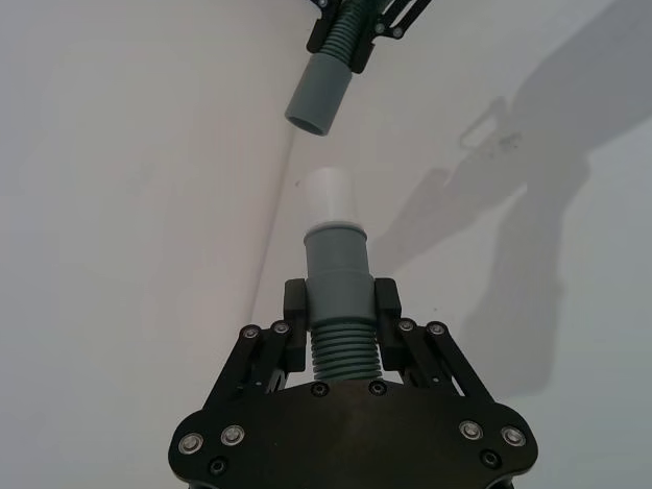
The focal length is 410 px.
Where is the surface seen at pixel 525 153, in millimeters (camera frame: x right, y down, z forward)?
(165, -75, 339)

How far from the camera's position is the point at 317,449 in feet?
0.320

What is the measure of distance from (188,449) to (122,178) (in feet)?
1.423

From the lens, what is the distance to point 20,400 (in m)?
0.355

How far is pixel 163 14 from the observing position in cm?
54.8

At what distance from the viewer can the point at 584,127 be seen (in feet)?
1.038

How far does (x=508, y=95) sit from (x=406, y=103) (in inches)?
5.96

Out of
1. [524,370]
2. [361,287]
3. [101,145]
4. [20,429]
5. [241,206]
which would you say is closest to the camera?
[361,287]

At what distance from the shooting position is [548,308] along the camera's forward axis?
0.243 m

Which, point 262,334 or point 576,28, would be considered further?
point 576,28

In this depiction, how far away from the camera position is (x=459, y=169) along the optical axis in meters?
0.378

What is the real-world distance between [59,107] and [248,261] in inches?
10.99

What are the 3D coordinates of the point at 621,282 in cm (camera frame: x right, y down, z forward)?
(16.7, 2.1, 23.0)

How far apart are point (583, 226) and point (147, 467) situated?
449 millimetres

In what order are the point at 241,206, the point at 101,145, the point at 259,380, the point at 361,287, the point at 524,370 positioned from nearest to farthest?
the point at 259,380 → the point at 361,287 → the point at 524,370 → the point at 101,145 → the point at 241,206

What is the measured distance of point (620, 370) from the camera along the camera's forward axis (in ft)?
0.658

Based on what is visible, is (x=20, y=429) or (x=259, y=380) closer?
(x=259, y=380)

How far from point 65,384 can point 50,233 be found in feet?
0.479

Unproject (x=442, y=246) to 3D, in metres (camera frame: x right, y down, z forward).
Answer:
(0.093, 0.002, 0.327)

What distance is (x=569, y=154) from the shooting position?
1.017 ft

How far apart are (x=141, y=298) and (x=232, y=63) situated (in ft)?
1.263

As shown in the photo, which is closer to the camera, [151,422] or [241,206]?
[151,422]

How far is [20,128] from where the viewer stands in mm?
400
